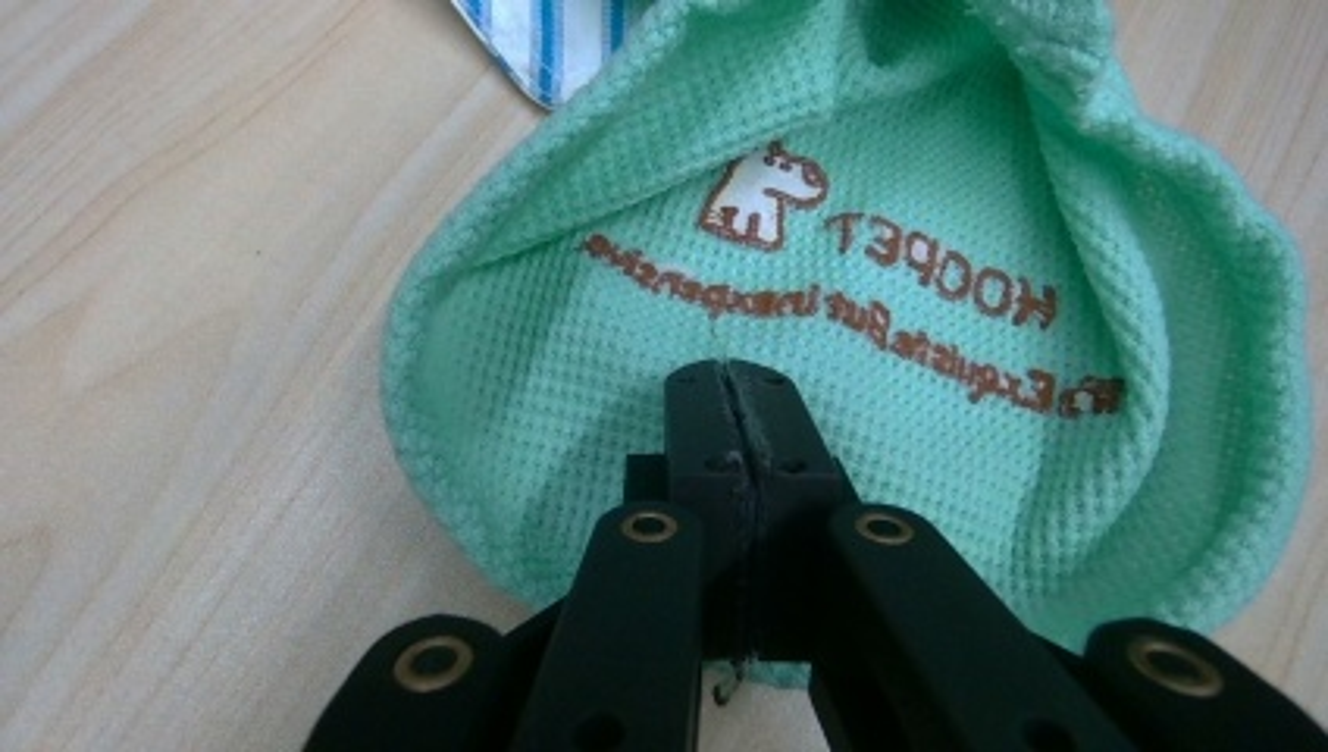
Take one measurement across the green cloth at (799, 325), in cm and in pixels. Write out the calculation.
Actual size ≈ 12.8 cm
Edge pixels: (386, 325), (1301, 325)
Size in the image = 1301 − 386 = 915 px
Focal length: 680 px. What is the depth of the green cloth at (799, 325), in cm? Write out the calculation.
Depth = focal length × actual size / size in the image = 680 × 12.8 / 915 = 9.5 cm
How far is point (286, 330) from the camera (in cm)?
11.5
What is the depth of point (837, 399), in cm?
9.8
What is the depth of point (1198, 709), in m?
0.051
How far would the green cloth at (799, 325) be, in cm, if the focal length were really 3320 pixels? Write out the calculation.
Depth = focal length × actual size / size in the image = 3320 × 12.8 / 915 = 46.4 cm
